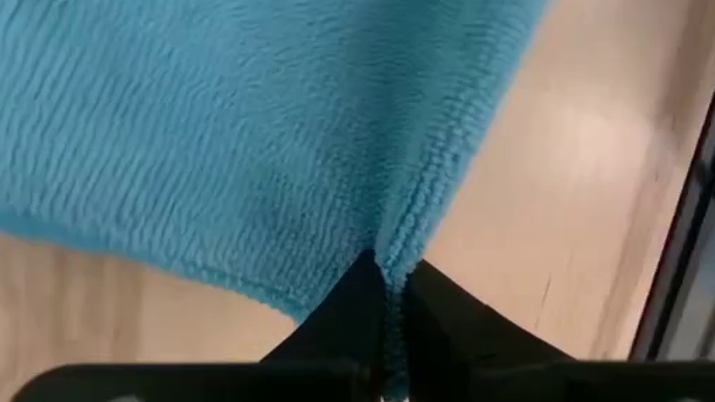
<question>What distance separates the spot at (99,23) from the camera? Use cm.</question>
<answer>10.0 cm.</answer>
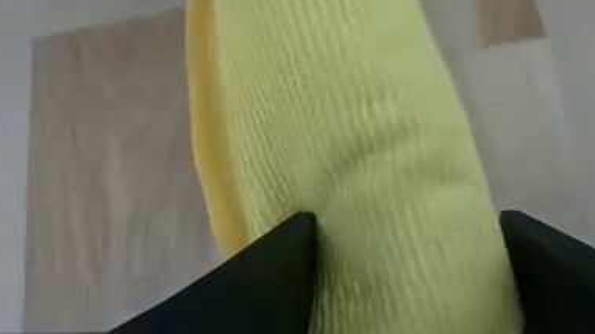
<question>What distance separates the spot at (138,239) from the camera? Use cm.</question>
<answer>12.9 cm.</answer>
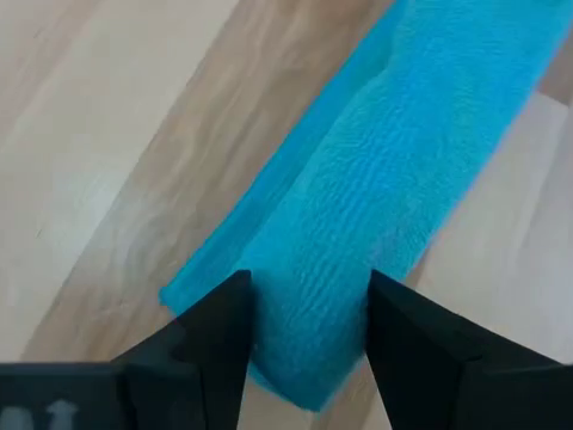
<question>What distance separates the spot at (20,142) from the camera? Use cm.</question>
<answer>13.1 cm.</answer>
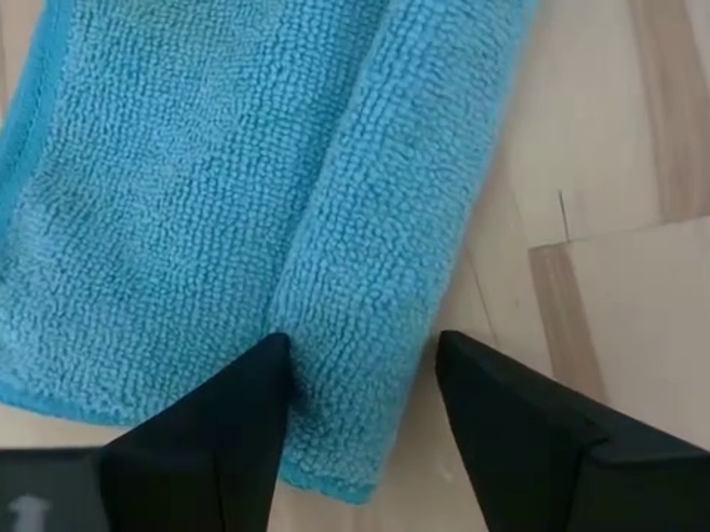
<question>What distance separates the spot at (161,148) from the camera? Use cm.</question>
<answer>11.8 cm.</answer>
